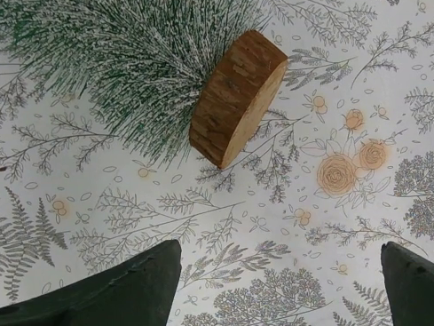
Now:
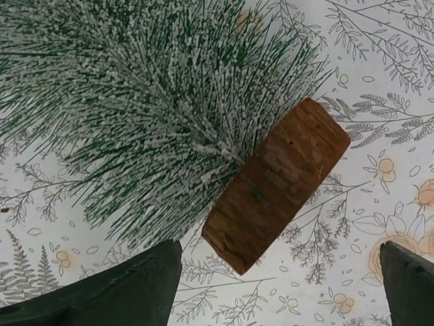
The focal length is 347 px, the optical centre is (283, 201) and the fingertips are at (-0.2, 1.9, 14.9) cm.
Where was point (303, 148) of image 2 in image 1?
[256, 53]
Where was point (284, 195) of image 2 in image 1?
[247, 81]
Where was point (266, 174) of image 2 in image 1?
[234, 68]
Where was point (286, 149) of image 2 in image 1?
[245, 53]
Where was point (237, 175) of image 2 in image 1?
[213, 73]
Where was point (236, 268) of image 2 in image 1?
[218, 146]
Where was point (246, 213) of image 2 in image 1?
[223, 96]
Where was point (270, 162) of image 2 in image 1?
[235, 59]
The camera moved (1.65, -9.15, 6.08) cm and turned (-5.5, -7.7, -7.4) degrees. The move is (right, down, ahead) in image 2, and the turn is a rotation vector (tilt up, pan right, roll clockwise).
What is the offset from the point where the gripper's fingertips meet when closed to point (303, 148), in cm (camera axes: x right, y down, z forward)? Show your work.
Match in image 1: (256, 53)
Lens distortion: small
Without the rotation = (256, 53) rotated by (5.5, 7.7, 7.4) degrees = (325, 12)
Shift in y = 12 − 148 = -136 px
Pixels from centre = 12 − 201 = -189 px
Depth = (focal length × move down − pixels from centre × move ahead) / shift = (347 × (-9.15) − (-189) × 6.08) / (-136) = (-3175.05 − (-1149.12)) / (-136) = -2025.93 / (-136) = 14.9 cm
Right of the camera = (x − centre x) × depth / focal length = (303 − 283) × 14.9 / 347 = 0.9 cm
Down from the camera = (y − centre y) × depth / focal length = (148 − 201) × 14.9 / 347 = -2.3 cm
From the fingertips = (right, down, depth) − fingertips = (0.9, -2.3, 14.9) − (-0.2, 1.9, 14.9) = (1.1, -4.2, 0.0) cm
If I closed now, would that point be between the fingertips? no
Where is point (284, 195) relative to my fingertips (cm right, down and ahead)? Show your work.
Match in image 1: (247, 81)
Lens distortion: small
Without the rotation = (247, 81) rotated by (5.5, 7.7, 7.4) degrees = (312, 42)
Shift in y = 42 − 195 = -153 px
Pixels from centre = 42 − 201 = -159 px
Depth = (focal length × move down − pixels from centre × move ahead) / shift = (347 × (-9.15) − (-159) × 6.08) / (-153) = (-3175.05 − (-966.72)) / (-153) = -2208.33 / (-153) = 14.4 cm
Right of the camera = (x − centre x) × depth / focal length = (284 − 283) × 14.4 / 347 = 0.0 cm
Down from the camera = (y − centre y) × depth / focal length = (195 − 201) × 14.4 / 347 = -0.2 cm
From the fingertips = (right, down, depth) − fingertips = (0.0, -0.2, 14.4) − (-0.2, 1.9, 14.9) = (0.2, -2.1, -0.5) cm
If I closed now, would that point be between the fingertips? maybe
